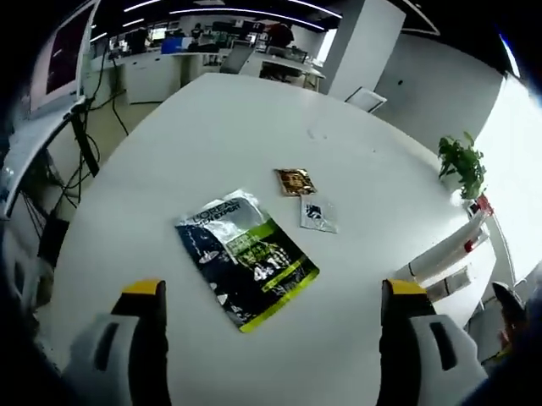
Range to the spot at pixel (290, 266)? The depth of the spot at pixel (290, 266) is 20.5 cm.
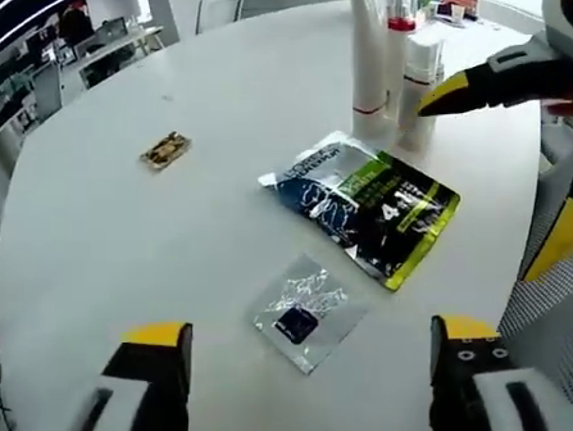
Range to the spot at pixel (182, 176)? The depth of the spot at pixel (182, 176) is 28.9 cm.
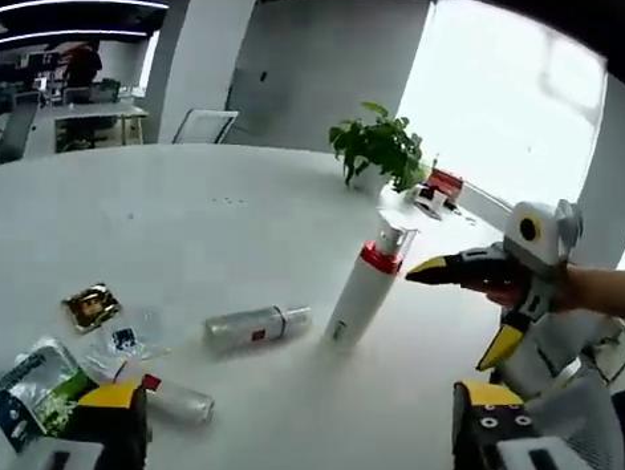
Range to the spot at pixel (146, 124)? The depth of the spot at pixel (146, 124) is 245.2 cm.
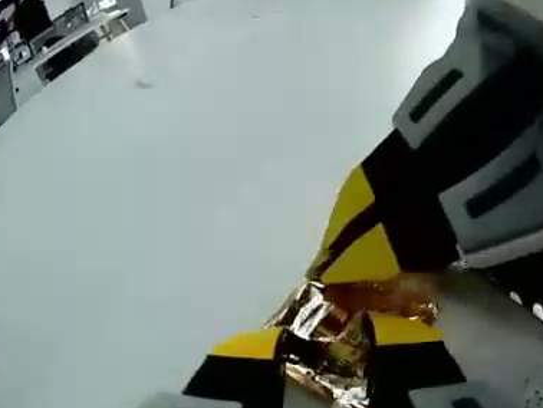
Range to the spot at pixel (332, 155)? The depth of the spot at pixel (332, 155) is 19.4 cm.
